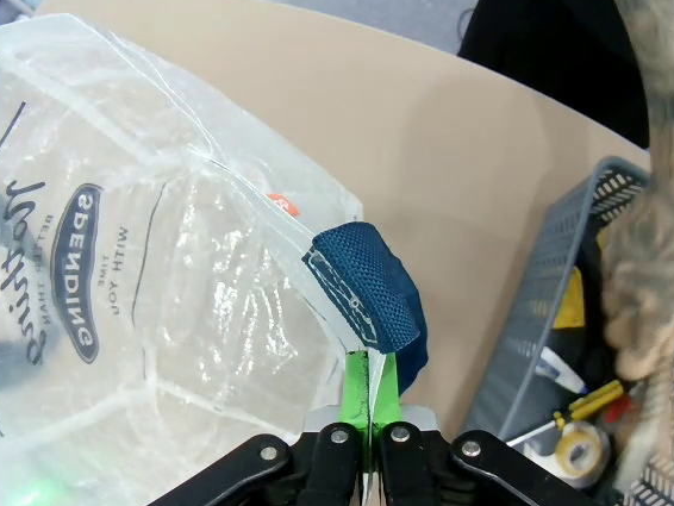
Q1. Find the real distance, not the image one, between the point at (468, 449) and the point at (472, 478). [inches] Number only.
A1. 0.3

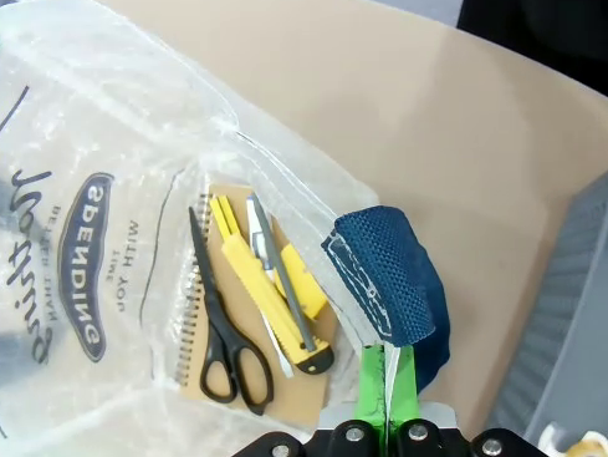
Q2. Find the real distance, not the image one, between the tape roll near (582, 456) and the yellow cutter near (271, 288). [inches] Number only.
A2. 11.1

